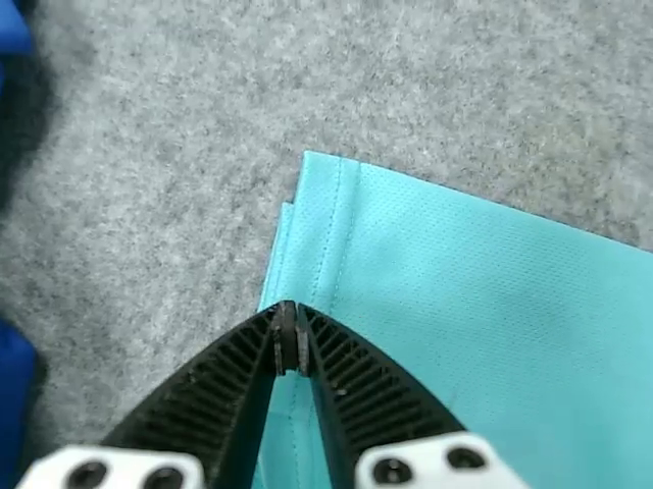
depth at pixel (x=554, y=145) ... 16.2 cm
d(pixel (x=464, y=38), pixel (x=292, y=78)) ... 6.3 cm
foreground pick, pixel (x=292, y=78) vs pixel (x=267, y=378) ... pixel (x=267, y=378)
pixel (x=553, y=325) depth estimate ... 14.5 cm
